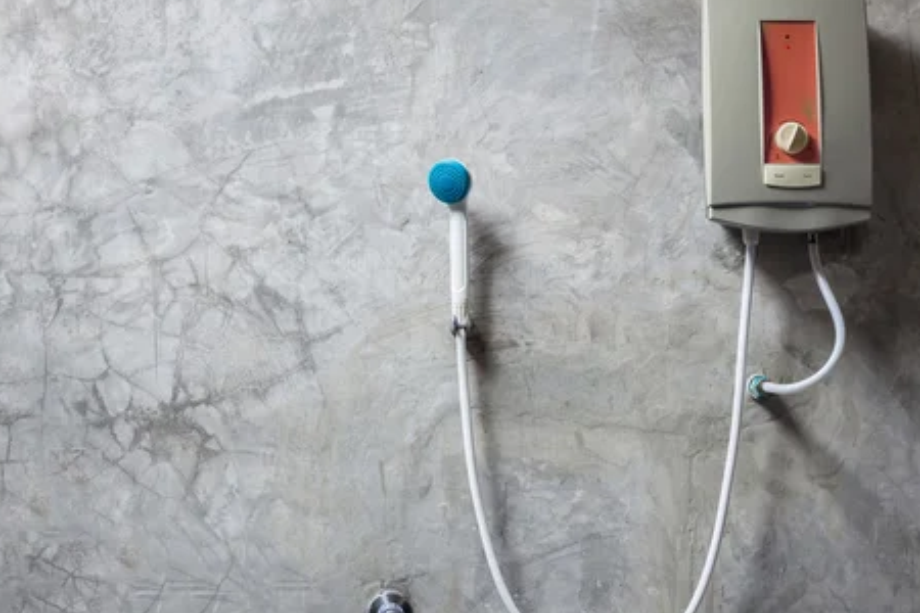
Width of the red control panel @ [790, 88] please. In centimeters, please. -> 8.0
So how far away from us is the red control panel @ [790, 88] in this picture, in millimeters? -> 2058
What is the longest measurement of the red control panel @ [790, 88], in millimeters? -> 197
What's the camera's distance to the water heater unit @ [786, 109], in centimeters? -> 205.5
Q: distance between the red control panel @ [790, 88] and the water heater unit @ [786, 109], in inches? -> 1.2
